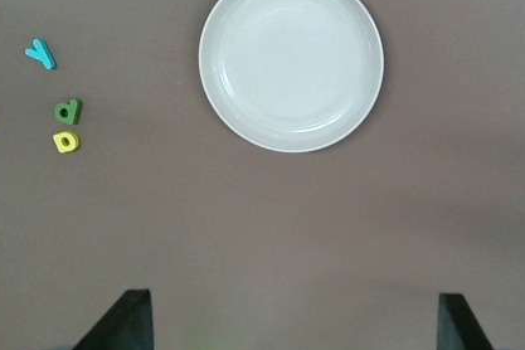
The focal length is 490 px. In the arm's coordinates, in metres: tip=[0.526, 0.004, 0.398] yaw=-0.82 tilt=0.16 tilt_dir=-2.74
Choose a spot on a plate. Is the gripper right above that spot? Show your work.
Plate: at (291, 45)
Spot straight below the gripper: (337, 86)
Gap right in the image ≈ -0.050 m
Gap up in the image ≈ 0.045 m
Image right, in the arm's axes = (cos(yaw), sin(yaw)) = (cos(-0.82), sin(-0.82)) = (0.682, -0.731)
Image up, in the arm's axes = (-sin(yaw), cos(yaw)) = (0.731, 0.682)
Move = gap right · image right + gap up · image up = -0.050 · (0.682, -0.731) + 0.045 · (0.731, 0.682) = (-0.001, 0.067) m
Goal = tip + move = (0.526, 0.004) + (-0.001, 0.067) = (0.525, 0.071) m
Distance to move = √((-0.001)² + 0.067²) = 0.067 m
Lined up (within 0.02 m)? 0.067 ≥ 0.02, so no
